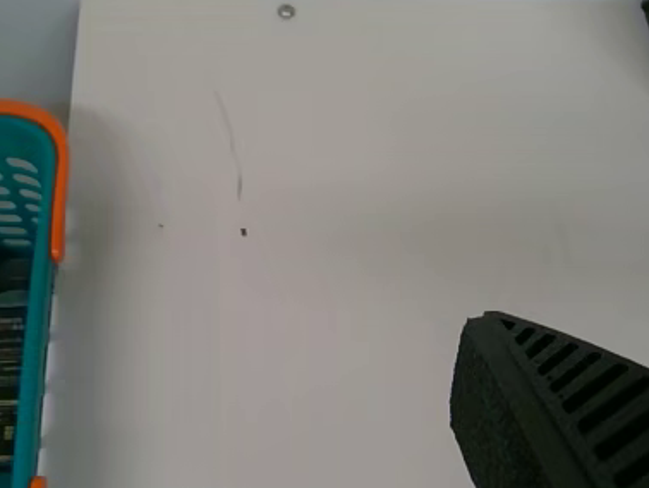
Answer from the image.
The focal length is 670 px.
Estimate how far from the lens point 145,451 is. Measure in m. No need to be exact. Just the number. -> 0.40
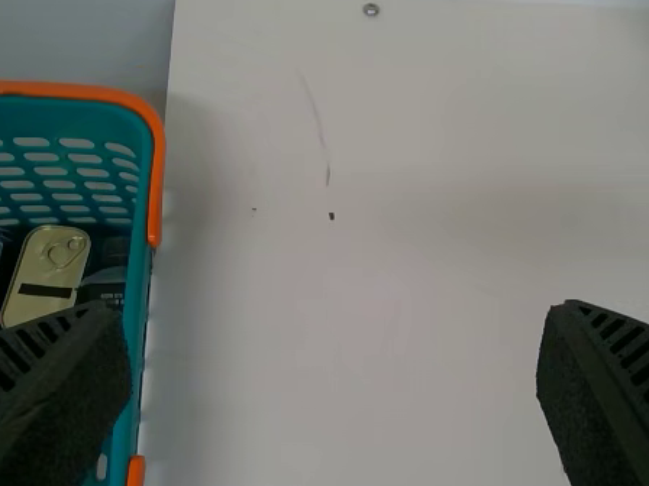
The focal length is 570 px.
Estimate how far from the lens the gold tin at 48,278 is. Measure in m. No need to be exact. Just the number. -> 0.50
